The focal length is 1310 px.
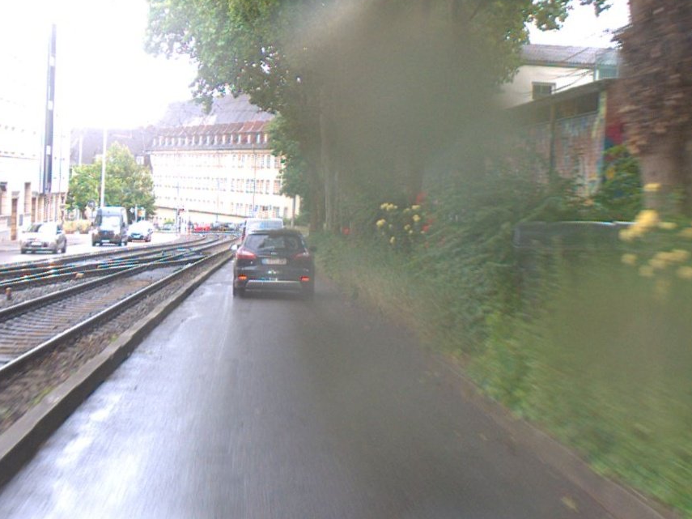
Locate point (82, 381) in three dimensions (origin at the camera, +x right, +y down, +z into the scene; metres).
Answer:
(-2.67, 1.18, 13.13)

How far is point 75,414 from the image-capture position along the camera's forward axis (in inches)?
425

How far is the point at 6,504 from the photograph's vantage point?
776cm

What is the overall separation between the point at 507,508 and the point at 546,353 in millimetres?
2458

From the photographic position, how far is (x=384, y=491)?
866 cm

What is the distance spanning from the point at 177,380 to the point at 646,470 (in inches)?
286

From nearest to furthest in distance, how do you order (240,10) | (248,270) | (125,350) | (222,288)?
(125,350)
(248,270)
(222,288)
(240,10)

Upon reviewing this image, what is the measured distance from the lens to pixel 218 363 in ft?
51.5

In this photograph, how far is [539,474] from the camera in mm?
9363

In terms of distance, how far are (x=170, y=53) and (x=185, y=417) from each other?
6641 cm

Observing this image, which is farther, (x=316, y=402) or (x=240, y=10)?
(x=240, y=10)

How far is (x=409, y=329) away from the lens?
18.6m

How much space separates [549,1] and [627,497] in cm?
2519

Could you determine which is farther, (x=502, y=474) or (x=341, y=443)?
(x=341, y=443)

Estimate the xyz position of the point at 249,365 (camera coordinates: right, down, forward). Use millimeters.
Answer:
(-1163, 1210, 15703)

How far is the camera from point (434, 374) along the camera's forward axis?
14897 mm

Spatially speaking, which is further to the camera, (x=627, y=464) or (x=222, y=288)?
(x=222, y=288)

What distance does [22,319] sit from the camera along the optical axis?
69.9 ft

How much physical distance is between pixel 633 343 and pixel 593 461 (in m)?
1.00

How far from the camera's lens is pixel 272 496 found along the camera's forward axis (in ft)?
28.0

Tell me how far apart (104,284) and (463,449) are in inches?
888

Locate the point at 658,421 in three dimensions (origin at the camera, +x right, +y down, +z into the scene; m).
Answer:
(1.72, 0.85, 7.36)

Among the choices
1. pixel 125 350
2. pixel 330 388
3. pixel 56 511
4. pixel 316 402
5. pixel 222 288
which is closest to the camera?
pixel 56 511
